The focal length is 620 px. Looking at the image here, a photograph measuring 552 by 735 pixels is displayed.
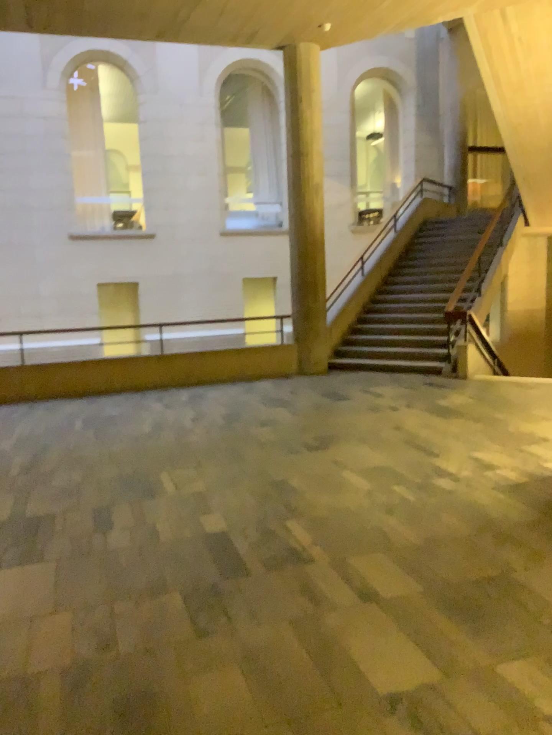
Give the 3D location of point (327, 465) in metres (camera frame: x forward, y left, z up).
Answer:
(4.89, -0.42, -0.84)

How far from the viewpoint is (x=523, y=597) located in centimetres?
285

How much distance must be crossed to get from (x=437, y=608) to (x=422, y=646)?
0.30m

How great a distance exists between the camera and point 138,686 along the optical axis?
2.34 meters

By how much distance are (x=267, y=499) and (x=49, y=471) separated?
1839 mm

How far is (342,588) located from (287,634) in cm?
46

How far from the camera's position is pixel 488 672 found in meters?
2.34

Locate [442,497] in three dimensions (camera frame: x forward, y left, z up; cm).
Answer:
(415, -113, -93)

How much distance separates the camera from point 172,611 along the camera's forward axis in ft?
9.34

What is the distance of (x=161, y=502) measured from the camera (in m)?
4.21

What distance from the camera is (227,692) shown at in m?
2.29

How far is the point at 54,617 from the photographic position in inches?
111

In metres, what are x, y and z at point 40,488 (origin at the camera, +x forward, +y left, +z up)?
(4.50, 1.72, -0.94)

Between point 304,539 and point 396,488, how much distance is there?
106cm

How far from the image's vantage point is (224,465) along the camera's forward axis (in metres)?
4.94

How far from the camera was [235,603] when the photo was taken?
2.90m
